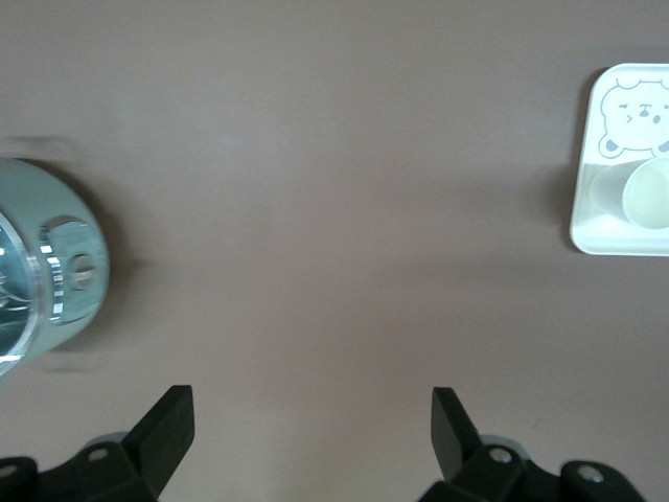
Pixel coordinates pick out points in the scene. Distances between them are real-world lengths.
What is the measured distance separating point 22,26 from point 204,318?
41.1cm

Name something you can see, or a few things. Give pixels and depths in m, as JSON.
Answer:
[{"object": "tray", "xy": [619, 238], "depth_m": 0.496}]

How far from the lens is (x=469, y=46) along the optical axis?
1.524ft

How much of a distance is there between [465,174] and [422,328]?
208 mm

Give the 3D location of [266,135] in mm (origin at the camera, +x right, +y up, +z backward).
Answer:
(-88, 147, -495)

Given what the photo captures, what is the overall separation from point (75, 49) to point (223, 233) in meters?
0.277

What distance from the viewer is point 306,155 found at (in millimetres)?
498

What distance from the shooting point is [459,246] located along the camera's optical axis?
1.695 ft

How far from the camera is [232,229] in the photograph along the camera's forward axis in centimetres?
52.2

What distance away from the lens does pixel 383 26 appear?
0.463 meters

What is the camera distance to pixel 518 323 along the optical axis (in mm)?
537

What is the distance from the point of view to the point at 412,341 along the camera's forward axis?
21.55 inches

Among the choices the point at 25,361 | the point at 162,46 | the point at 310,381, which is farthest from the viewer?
the point at 310,381

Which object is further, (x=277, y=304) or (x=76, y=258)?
(x=277, y=304)

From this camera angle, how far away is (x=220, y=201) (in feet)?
1.689

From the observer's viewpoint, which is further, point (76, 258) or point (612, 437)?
point (612, 437)

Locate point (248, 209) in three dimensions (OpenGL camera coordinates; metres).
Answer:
(-0.114, 0.058, -0.516)

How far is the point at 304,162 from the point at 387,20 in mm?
187
